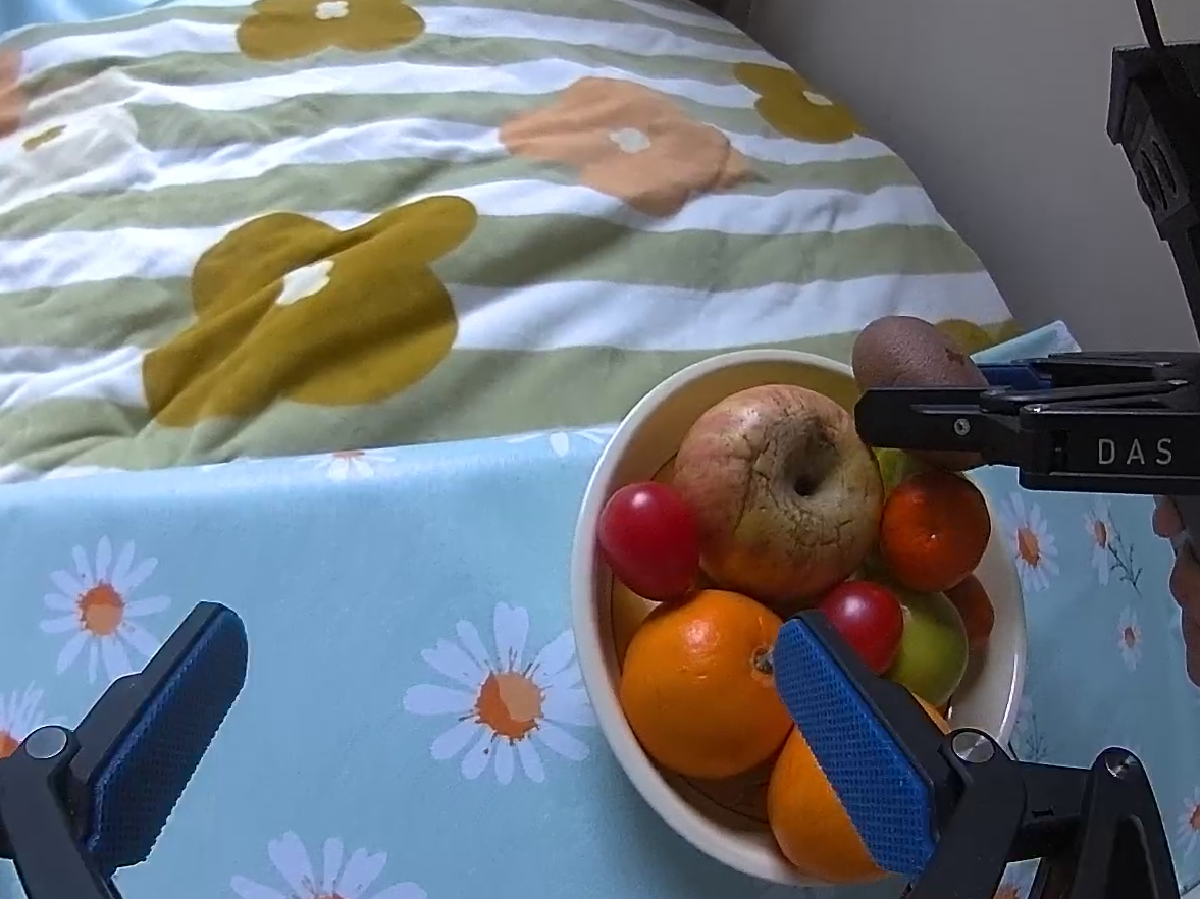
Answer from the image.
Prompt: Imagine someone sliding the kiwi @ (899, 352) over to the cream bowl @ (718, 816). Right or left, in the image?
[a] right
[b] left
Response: [b] left

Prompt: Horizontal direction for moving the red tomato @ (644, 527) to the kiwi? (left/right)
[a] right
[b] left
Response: [a] right

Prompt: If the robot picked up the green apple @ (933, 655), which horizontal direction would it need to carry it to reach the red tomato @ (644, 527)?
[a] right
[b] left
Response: [b] left

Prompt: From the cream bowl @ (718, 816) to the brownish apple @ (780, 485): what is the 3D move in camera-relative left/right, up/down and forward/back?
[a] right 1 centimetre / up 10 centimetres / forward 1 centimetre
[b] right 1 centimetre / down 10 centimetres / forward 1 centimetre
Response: [a] right 1 centimetre / up 10 centimetres / forward 1 centimetre

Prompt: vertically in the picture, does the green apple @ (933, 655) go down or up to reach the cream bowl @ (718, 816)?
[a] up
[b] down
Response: [b] down

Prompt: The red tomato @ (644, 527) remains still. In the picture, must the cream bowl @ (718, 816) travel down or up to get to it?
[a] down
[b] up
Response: [b] up

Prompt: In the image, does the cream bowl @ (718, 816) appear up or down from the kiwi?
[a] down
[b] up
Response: [a] down

